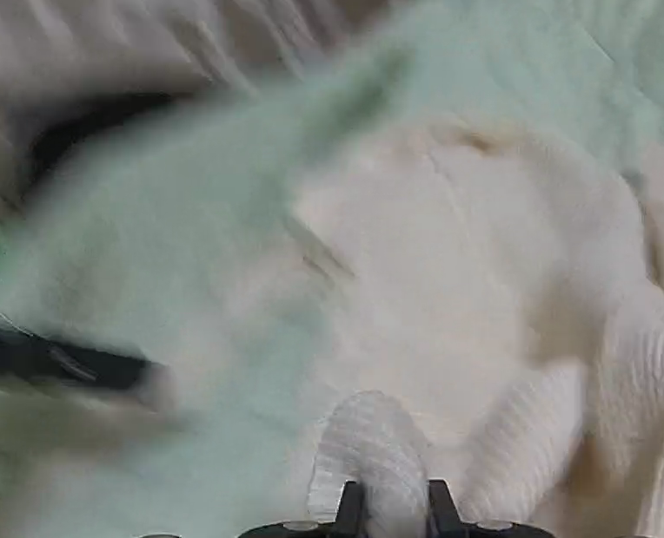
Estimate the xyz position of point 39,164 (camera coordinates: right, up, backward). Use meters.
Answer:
(-0.448, 0.166, -0.919)

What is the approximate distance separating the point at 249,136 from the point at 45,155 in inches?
19.48

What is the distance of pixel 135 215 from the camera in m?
0.576

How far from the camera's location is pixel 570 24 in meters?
0.412

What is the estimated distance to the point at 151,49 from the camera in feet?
3.038

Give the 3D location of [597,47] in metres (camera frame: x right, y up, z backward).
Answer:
(0.171, 0.150, -0.387)

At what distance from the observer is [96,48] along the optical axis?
915mm

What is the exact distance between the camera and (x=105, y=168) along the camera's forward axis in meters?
0.723

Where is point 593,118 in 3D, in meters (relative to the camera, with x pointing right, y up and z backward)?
(0.150, 0.090, -0.351)

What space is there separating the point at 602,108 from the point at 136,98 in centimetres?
75.1

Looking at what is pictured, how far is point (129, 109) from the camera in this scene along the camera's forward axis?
3.056 ft

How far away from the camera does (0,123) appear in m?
0.909

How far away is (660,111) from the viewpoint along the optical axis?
325 millimetres

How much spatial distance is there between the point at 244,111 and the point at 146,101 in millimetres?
360

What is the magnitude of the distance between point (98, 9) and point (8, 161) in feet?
0.900

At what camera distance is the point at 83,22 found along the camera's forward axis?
91.1 centimetres
